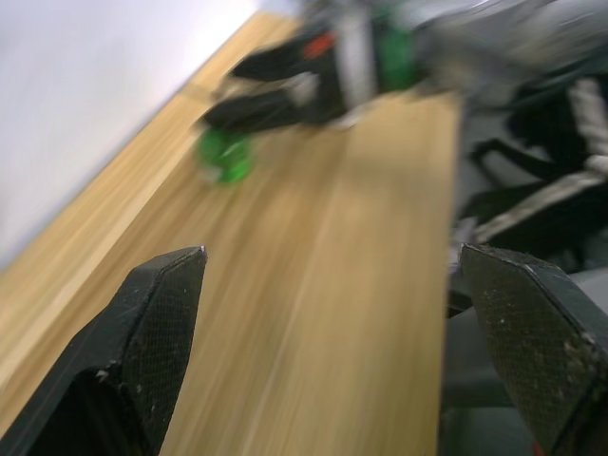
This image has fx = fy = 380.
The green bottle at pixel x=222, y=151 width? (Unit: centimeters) My estimate is 4.3 cm.
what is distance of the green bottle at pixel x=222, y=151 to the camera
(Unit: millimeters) Looks like 300 mm.
